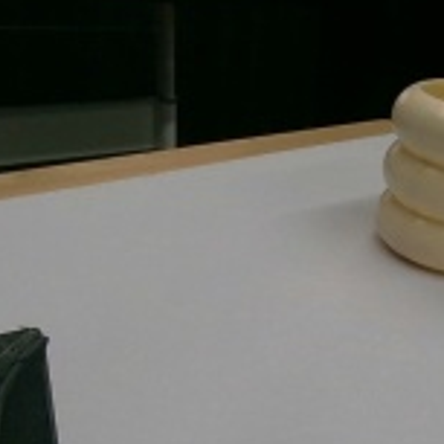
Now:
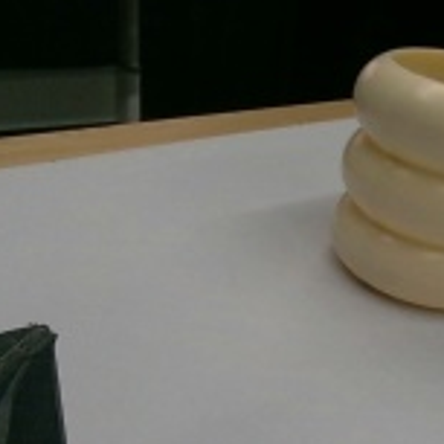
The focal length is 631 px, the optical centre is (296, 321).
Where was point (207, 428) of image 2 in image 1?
[300, 347]
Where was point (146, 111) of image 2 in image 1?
[181, 138]
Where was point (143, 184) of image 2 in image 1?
[223, 191]
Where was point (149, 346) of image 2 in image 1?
[251, 299]
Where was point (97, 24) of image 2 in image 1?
[137, 60]
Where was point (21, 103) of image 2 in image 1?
[69, 134]
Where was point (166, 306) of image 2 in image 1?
[258, 274]
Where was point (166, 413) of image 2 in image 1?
[271, 339]
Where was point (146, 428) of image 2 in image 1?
[259, 347]
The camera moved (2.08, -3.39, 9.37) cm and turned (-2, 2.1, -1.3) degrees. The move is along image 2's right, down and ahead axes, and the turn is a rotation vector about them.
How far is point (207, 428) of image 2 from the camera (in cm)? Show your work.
Same point in image 1: (300, 347)
Lens distortion: small
Without the rotation = (300, 347) rotated by (2, -2.1, 1.3) degrees = (277, 325)
Disparity in y = 325 - 428 = -103 px
Pixels from centre = 325 - 321 = 4 px
Depth = (focal length * move down - pixels from centre * move ahead) / disparity = (631 * (-3.39) - 4 * 9.37) / (-103) = (-2139.09 - 37.48) / (-103) = -2176.57 / (-103) = 21.1 cm
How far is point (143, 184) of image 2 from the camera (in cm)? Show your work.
Same point in image 1: (223, 191)
Lens distortion: small
Without the rotation = (223, 191) rotated by (2, -2.1, 1.3) degrees = (202, 165)
Disparity in x = 202 - 143 = 59 px
Pixels from centre = 202 - 296 = -94 px
Depth = (focal length * move right - pixels from centre * move ahead) / disparity = (631 * 2.08 - (-94) * 9.37) / 59 = (1312.48 - (-880.78)) / 59 = 2193.26 / 59 = 37.2 cm
